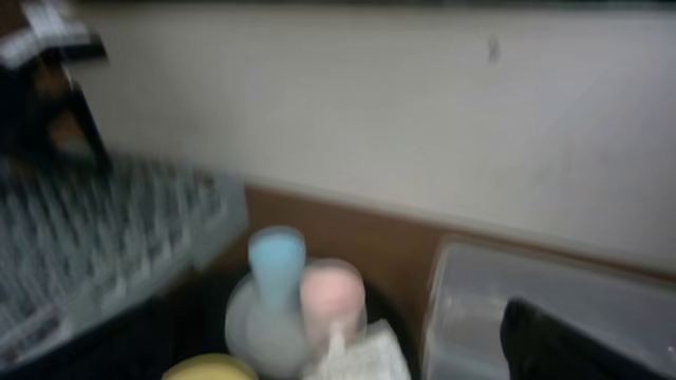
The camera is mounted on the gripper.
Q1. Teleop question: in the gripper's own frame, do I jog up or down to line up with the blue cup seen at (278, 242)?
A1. Move down.

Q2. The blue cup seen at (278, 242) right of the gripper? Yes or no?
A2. no

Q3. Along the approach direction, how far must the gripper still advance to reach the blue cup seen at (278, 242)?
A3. 34.5 centimetres in the pointing direction.

